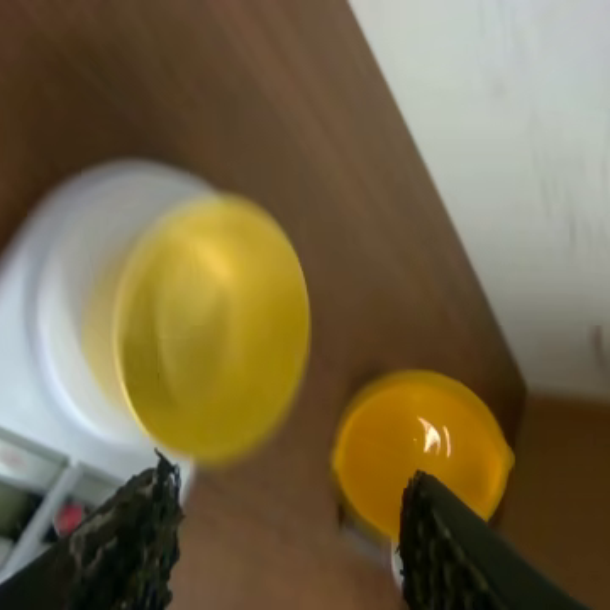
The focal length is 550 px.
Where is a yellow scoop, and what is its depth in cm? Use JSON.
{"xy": [209, 348], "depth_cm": 30.4}
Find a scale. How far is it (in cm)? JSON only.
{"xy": [11, 443], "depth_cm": 23.9}
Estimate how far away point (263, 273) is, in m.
0.30
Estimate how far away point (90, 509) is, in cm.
27.4
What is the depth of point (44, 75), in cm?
26.7
